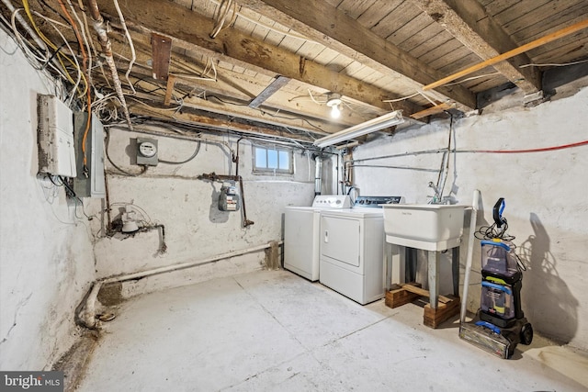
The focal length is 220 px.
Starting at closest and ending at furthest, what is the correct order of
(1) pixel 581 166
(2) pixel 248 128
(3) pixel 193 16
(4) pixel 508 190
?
(3) pixel 193 16 → (1) pixel 581 166 → (4) pixel 508 190 → (2) pixel 248 128

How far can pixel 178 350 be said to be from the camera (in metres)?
1.73

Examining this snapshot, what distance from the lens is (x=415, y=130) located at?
2906 mm

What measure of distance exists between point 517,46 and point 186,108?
3001mm

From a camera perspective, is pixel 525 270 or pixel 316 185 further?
pixel 316 185

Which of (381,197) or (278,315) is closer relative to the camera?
(278,315)

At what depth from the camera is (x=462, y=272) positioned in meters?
2.40

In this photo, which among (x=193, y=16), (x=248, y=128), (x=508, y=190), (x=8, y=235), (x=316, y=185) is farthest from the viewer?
(x=316, y=185)

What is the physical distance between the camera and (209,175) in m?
3.11

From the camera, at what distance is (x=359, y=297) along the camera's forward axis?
2422 mm

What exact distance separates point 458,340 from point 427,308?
299mm

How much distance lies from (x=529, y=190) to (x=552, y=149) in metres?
0.37

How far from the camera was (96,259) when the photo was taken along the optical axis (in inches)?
97.7

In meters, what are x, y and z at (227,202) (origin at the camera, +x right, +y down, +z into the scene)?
(-0.90, 0.09, 3.04)

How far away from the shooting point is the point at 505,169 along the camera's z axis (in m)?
2.12

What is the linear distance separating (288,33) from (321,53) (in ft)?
1.15

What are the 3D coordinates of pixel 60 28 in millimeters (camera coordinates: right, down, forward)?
(-1379, -986, 1322)

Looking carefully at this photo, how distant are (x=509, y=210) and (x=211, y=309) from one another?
10.0 feet

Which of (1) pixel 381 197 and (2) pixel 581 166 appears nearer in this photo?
(2) pixel 581 166

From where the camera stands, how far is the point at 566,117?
5.97 ft

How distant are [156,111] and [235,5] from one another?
5.66 feet

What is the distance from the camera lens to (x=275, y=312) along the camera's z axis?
89.6 inches

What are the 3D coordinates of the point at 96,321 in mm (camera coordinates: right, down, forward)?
(-1768, 1124, 2002)
